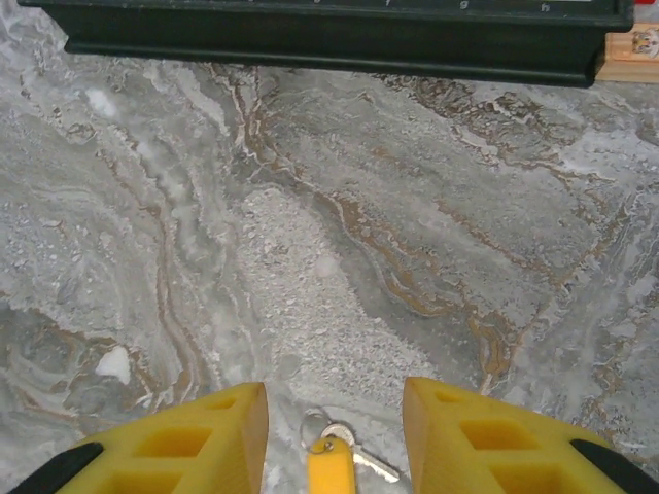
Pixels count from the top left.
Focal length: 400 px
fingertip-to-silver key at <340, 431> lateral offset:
Right: 4 millimeters
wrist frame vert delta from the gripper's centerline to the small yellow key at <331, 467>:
Down: 100 millimeters
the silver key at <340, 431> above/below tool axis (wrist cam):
Down: 90 millimeters
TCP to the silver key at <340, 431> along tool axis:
67 millimeters
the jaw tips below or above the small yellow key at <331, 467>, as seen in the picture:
Above
